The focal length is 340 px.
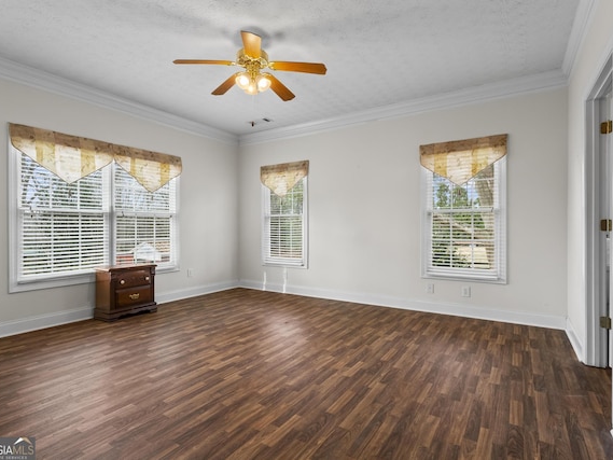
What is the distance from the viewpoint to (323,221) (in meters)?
5.72

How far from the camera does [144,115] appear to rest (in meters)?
5.13

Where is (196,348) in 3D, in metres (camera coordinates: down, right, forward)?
(1.16, -1.07, 3.38)

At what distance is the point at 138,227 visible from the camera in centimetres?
513

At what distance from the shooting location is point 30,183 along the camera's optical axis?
13.1ft

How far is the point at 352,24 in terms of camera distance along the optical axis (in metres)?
3.02

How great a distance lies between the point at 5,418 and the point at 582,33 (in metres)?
5.18

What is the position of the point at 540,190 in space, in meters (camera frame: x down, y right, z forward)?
(-0.47, 2.77, 4.04)

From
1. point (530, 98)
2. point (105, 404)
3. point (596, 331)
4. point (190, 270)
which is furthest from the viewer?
point (190, 270)

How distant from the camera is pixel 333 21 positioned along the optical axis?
2977mm

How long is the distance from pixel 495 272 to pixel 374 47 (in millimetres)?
3039

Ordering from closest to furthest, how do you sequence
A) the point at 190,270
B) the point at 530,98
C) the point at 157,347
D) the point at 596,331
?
1. the point at 596,331
2. the point at 157,347
3. the point at 530,98
4. the point at 190,270

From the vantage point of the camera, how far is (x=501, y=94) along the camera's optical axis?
4.25m

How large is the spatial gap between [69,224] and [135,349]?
6.64 ft

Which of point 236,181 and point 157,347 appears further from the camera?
point 236,181

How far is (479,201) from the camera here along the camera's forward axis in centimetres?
441

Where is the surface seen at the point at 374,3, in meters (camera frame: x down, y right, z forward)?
(-1.81, 0.54, 2.74)

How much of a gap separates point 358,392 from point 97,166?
14.0 ft

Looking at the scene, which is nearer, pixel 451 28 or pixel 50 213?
pixel 451 28

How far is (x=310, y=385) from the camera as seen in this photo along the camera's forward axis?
2592 mm

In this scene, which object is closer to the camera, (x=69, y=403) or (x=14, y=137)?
(x=69, y=403)

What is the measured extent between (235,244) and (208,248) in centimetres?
66

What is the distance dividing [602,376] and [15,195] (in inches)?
232
